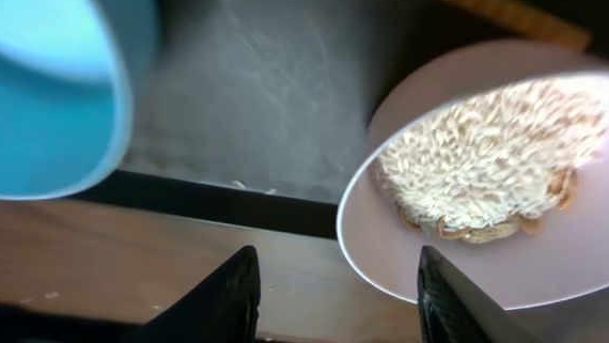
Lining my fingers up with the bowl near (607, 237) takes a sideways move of 120 millimetres to the right.
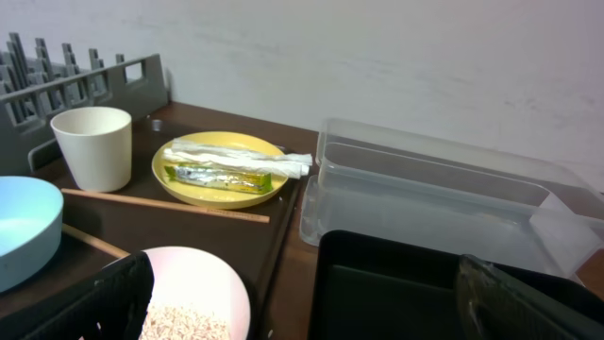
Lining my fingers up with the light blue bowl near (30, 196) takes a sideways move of 257 millimetres to the left.
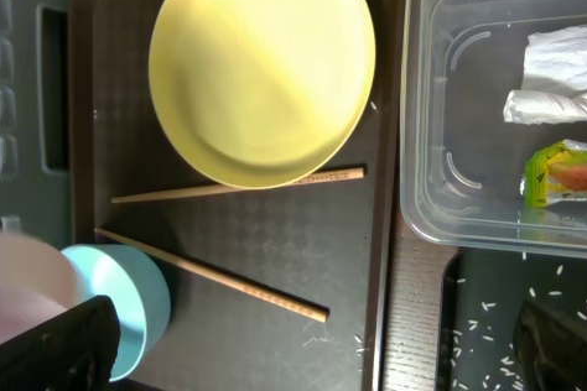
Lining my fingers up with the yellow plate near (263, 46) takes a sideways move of 39 millimetres to the left.
